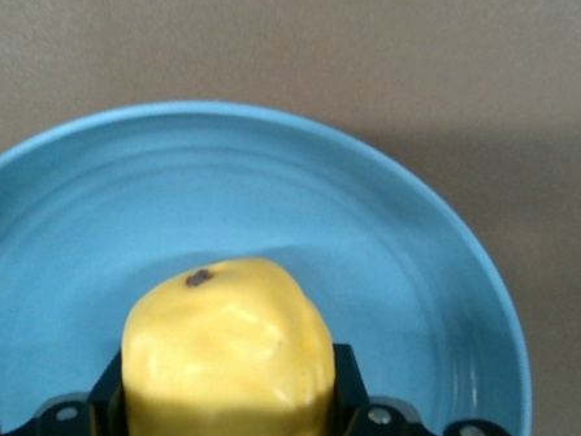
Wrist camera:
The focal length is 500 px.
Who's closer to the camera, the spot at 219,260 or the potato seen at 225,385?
potato seen at 225,385
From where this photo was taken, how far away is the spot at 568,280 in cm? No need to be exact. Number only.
18
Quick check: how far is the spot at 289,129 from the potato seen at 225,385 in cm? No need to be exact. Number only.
7
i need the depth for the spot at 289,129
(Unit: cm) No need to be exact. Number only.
15
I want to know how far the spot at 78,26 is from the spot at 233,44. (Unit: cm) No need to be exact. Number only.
5
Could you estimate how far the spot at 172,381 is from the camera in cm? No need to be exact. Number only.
13
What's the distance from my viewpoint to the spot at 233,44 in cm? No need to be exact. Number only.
16
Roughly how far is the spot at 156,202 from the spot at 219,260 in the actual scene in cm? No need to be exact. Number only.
3
